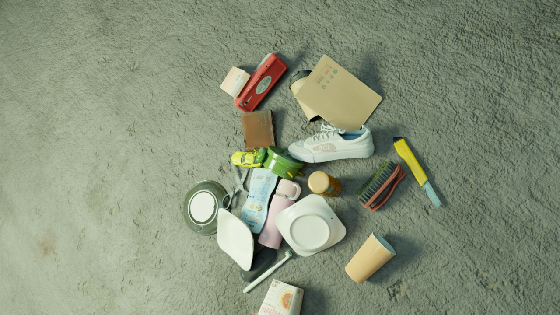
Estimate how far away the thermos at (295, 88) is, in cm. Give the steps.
Edge pixels: (299, 70), (309, 121)
Real size across the view ≈ 15.2 cm
Size in the image = √((309 − 299)² + (121 − 70)²) = 52 px
Focal length ≈ 400 px
Distance from the camera = focal length × real size ÷ size in the image = 400 × 15.2 ÷ 52 = 116.9 cm
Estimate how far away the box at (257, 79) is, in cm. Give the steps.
Edge pixels: (280, 58), (239, 108)
Real size across the view ≈ 20.5 cm
Size in the image = √((280 − 239)² + (108 − 58)²) = 65 px
Distance from the camera = focal length × real size ÷ size in the image = 400 × 20.5 ÷ 65 = 126.2 cm
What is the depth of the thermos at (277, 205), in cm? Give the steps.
Edge pixels: (292, 181), (266, 247)
Real size across the view ≈ 20.3 cm
Size in the image = √((292 − 266)² + (247 − 181)²) = 71 px
Distance from the camera = focal length × real size ÷ size in the image = 400 × 20.3 ÷ 71 = 114.4 cm
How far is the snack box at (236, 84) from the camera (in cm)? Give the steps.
Edge pixels: (242, 69), (227, 93)
Real size across the view ≈ 8.9 cm
Size in the image = √((242 − 227)² + (93 − 69)²) = 28 px
Distance from the camera = focal length × real size ÷ size in the image = 400 × 8.9 ÷ 28 = 127.1 cm
